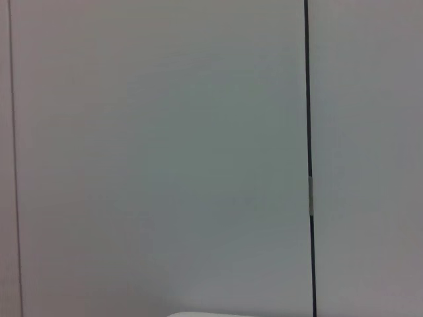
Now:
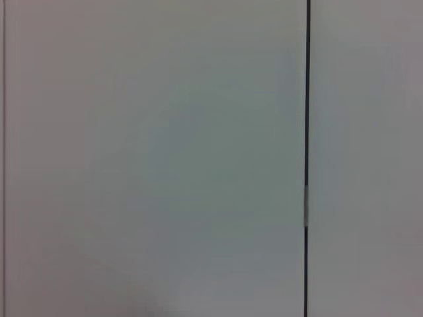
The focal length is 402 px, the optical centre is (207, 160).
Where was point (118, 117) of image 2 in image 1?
[126, 114]
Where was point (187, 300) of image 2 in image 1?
[200, 289]
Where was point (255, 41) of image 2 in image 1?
[257, 34]
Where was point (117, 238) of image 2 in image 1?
[129, 232]
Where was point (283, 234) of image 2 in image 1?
[291, 221]
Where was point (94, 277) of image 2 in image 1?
[109, 270]
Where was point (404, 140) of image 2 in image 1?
[406, 125]
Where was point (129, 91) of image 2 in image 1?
[136, 88]
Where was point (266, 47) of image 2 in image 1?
[267, 40]
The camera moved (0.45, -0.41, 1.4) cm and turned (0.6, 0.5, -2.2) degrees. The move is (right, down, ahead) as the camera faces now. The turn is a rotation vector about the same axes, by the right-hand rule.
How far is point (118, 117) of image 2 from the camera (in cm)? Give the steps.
Same point in image 1: (126, 114)
Lens distortion: small
Without the rotation = (126, 114) rotated by (-0.6, -0.5, 2.2) degrees = (124, 115)
Parallax in x = 124 - 118 = 6 px, too small to triangulate
Depth by eye: about 54.2 cm
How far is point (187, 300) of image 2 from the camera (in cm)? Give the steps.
Same point in image 1: (200, 289)
Lens distortion: small
Without the rotation = (200, 289) rotated by (-0.6, -0.5, 2.2) degrees = (191, 293)
Parallax in y = 293 - 300 = -7 px, too small to triangulate
Depth by eye: about 52.7 cm
